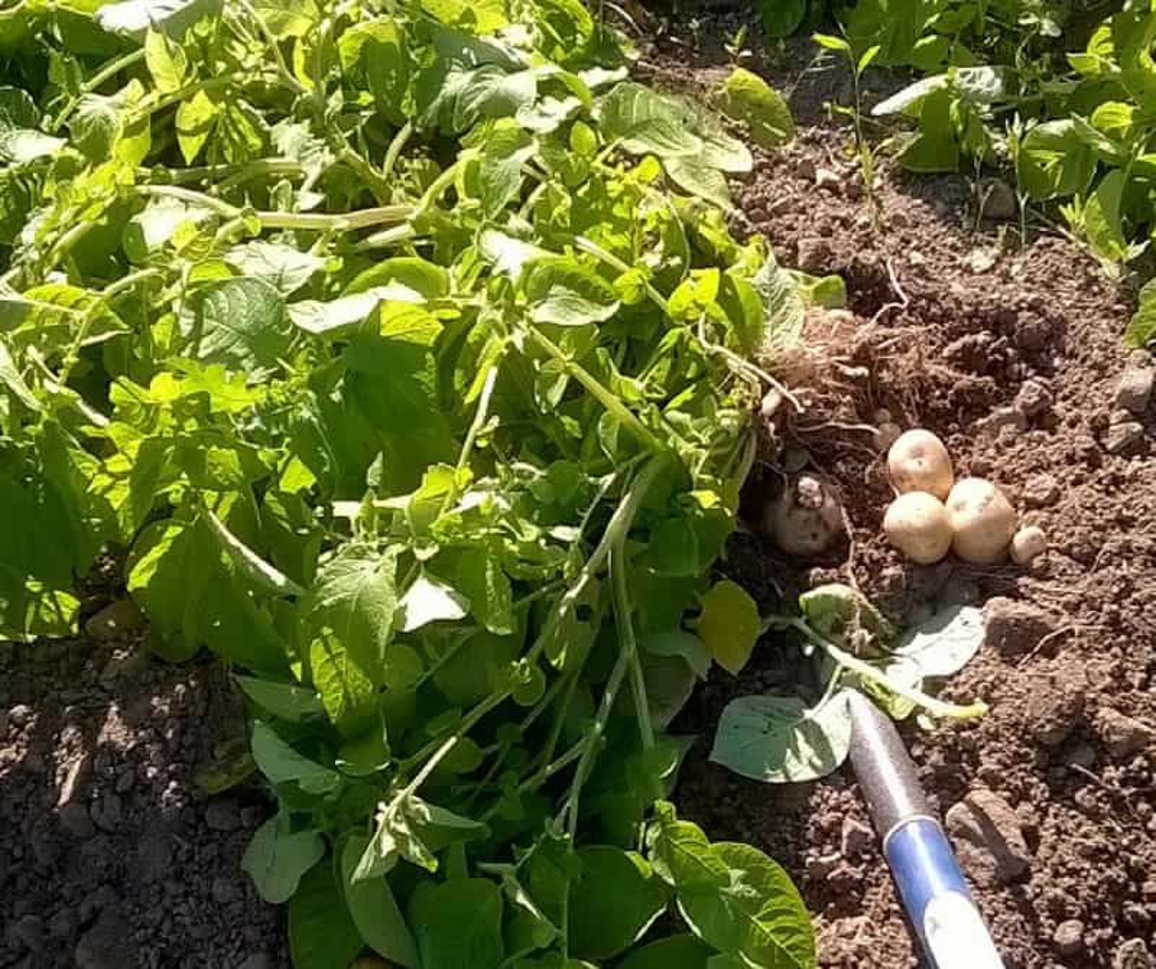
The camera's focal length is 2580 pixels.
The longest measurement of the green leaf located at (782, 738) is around 0.08 m.
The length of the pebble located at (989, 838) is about 0.05 m.
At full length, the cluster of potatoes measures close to 0.10 m.
